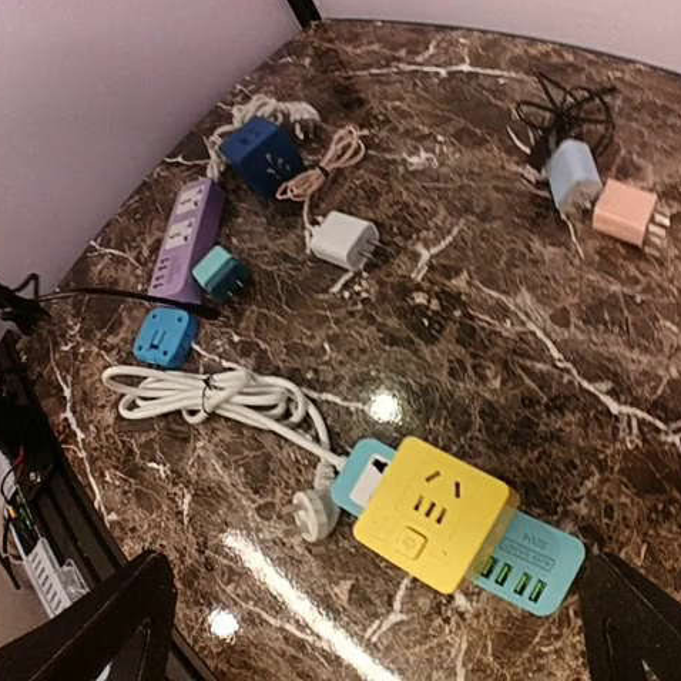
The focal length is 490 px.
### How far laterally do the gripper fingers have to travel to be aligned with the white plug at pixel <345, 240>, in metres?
Roughly 0.029 metres left.

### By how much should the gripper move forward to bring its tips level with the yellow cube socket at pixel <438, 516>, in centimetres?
Roughly 9.8 centimetres ahead of the tips.

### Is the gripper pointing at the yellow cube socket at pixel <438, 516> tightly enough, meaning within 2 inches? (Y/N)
N

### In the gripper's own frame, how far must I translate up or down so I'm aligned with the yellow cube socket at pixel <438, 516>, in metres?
The up/down move of the end effector in its own frame that lines it up with the yellow cube socket at pixel <438, 516> is 0.079 metres down.

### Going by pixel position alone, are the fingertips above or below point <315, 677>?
The fingertips appear above point <315, 677> in the image.

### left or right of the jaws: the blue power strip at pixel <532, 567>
It's right for the blue power strip at pixel <532, 567>.

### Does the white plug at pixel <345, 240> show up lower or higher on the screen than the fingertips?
In the image, the white plug at pixel <345, 240> appears higher than the fingertips.

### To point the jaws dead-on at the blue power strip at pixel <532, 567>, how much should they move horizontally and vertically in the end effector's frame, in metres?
Aligning the claw with the blue power strip at pixel <532, 567> in gripper coordinates takes 0.085 metres right and 0.131 metres down.

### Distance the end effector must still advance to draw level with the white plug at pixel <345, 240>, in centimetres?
About 33.3 centimetres along the axis.

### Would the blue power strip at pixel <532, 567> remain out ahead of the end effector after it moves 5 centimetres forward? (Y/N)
Y

